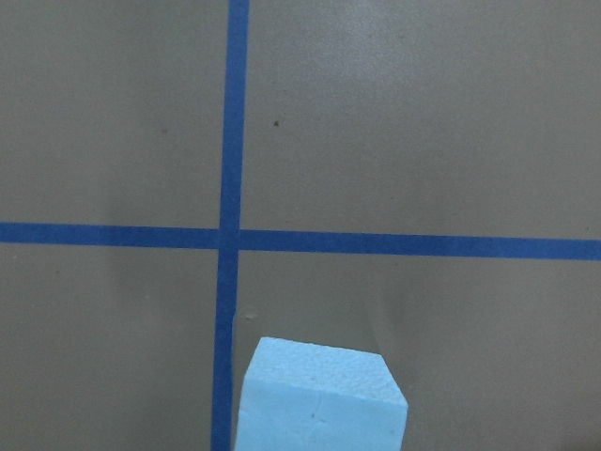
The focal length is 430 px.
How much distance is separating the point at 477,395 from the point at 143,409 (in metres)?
0.165

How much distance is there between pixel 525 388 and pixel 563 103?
14.1 cm

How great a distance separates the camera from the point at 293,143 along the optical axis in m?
0.212

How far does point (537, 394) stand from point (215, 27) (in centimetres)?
24.0

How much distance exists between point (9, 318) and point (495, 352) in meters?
0.241

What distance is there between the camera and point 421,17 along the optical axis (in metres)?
0.211

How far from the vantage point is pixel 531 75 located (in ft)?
0.694

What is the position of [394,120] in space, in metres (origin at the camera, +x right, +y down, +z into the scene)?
(0.046, -0.051, 0.212)

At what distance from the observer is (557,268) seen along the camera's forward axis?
213mm

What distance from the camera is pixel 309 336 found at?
213mm

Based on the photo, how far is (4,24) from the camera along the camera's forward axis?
0.212 m

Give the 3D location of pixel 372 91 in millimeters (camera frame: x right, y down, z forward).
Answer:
(35, -65, 212)

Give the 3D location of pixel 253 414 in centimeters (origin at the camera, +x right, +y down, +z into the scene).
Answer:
(-1.7, 6.8, 15.5)

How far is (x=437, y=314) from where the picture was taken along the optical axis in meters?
0.213

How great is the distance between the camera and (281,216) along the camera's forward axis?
0.213 metres

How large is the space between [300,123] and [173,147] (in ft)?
0.208

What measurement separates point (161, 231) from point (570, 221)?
201 millimetres

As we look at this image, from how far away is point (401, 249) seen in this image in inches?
8.38
